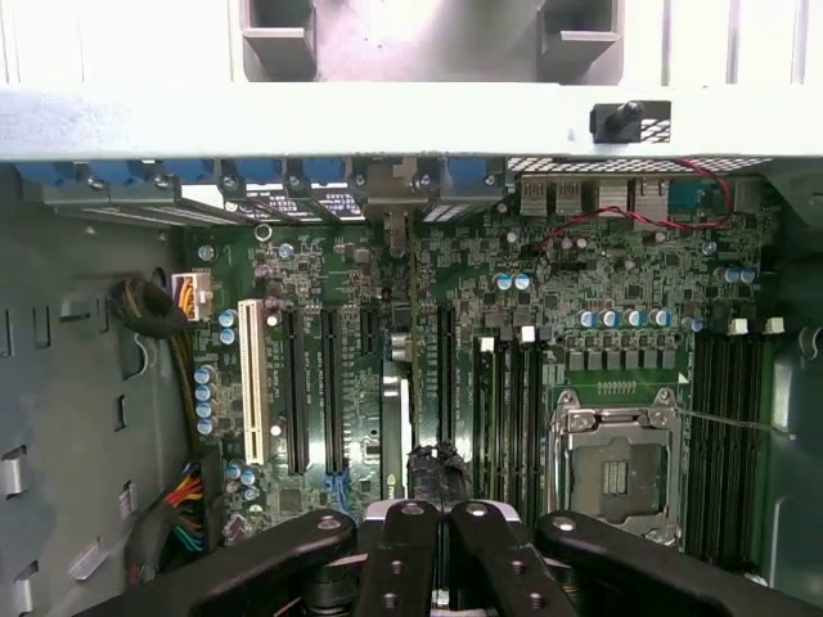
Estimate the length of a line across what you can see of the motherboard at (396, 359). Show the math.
Real size ≈ 27.4 cm
Edge pixels: (194, 359), (693, 359)
Size in pixels = 693 - 194 = 499 px
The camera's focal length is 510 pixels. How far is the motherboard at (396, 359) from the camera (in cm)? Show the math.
Depth = focal length · real size / size in pixels = 510 · 27.4 / 499 = 28.0 cm
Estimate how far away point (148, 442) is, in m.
0.236
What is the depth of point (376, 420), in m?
0.278
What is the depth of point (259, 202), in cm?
17.6
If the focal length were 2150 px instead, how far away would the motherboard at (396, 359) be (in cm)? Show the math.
Depth = focal length · real size / size in pixels = 2150 · 27.4 / 499 = 118.1 cm
